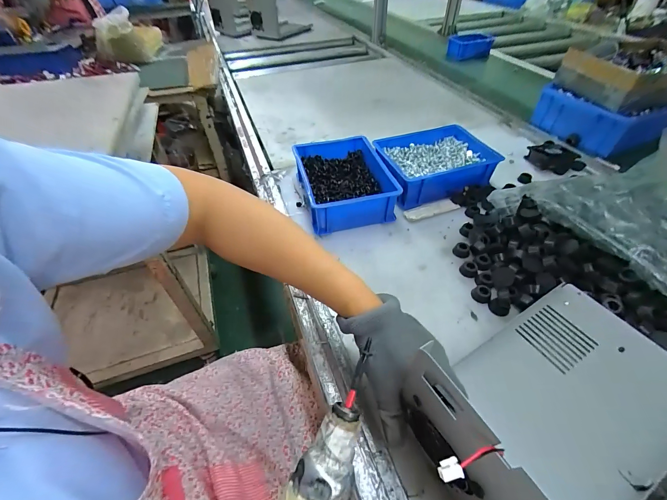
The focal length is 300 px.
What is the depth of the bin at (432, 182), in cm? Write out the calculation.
Edges: (373, 141), (503, 159)
Actual size: about 25.3 cm
Size in pixels = sqrt((503 - 373)^2 + (159 - 141)^2) = 131 px
Distance = focal length * actual size / size in pixels = 300 * 25.3 / 131 = 57.9 cm
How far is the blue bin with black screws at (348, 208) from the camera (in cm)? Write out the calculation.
Edges: (305, 201), (398, 183)
Actual size: about 17.2 cm
Size in pixels = sqrt((398 - 305)^2 + (201 - 183)^2) = 95 px
Distance = focal length * actual size / size in pixels = 300 * 17.2 / 95 = 54.3 cm
